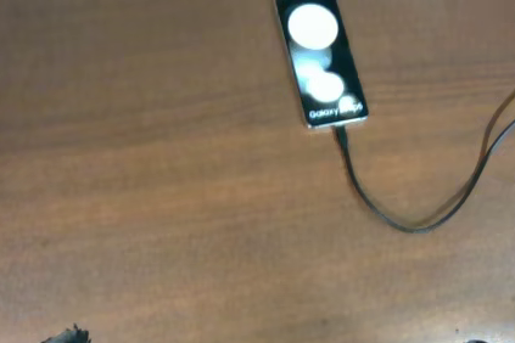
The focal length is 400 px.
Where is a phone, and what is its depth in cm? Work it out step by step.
Pixel: (332, 97)
Endpoints: (292, 67), (350, 52)
Apparent size = √((350 - 292)² + (67 - 52)²) = 60 px
Actual size ≈ 6.9 cm
Depth = focal length × actual size / apparent size = 400 × 6.9 / 60 = 46.0 cm
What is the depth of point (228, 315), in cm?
37.9
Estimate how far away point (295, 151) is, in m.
0.417
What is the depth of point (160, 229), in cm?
38.8
